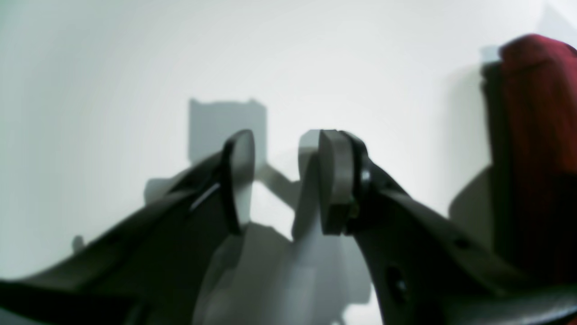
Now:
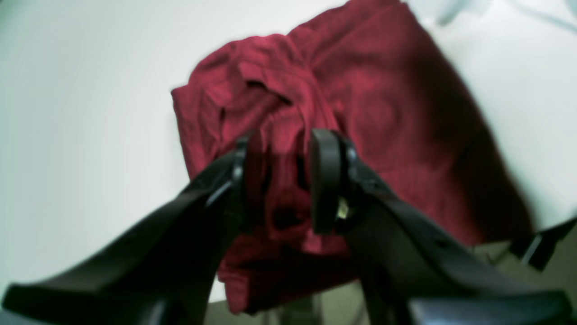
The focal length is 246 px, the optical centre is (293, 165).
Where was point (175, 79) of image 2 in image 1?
[471, 21]
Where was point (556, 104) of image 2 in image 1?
out of view
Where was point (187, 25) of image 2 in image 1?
out of view
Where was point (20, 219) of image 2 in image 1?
[76, 166]
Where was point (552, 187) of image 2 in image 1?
out of view
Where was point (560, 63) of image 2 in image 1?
out of view
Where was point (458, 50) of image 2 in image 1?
out of view
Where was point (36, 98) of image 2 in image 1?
out of view
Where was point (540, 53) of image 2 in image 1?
out of view
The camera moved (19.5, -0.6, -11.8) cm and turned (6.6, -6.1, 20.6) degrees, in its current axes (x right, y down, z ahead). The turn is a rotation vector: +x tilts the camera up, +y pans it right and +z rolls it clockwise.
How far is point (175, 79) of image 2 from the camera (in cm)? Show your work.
Same point in image 1: (471, 21)
Lens distortion: small
Corrected for the turn = (471, 21) rotated by (-6.6, 6.1, -20.6) degrees = (439, -9)
Parallax in x = 439 - 175 = 264 px
Pixels from centre = 439 - 293 = 146 px
Depth = (focal length · move right - pixels from centre · move ahead) / parallax = (246 · 19.5 - 146 · (-11.8)) / 264 = (4797 - (-1722.8)) / 264 = 6519.8 / 264 = 24.7 cm
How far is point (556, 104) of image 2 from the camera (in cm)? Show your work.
Same point in image 1: out of view, so can't triangulate
Depth ≈ 16.6 cm
